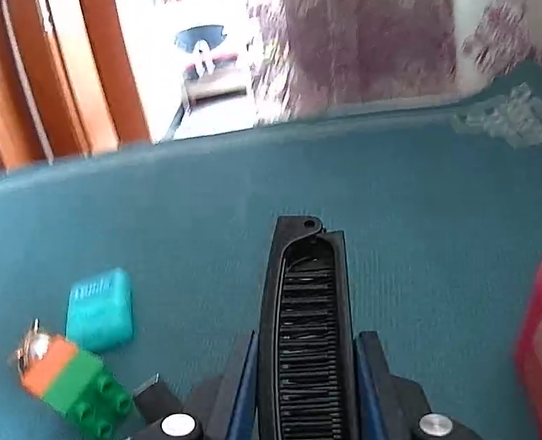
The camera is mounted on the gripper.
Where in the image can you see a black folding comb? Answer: (x=310, y=387)
